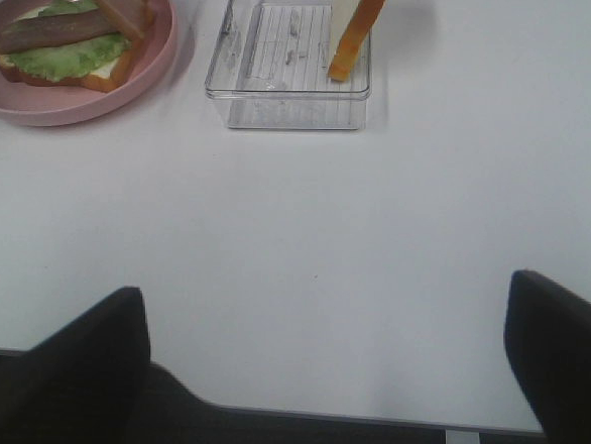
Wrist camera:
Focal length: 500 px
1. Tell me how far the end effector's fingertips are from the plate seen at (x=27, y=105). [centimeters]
43.4 cm.
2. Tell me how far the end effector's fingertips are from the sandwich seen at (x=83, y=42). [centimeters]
42.5 cm.
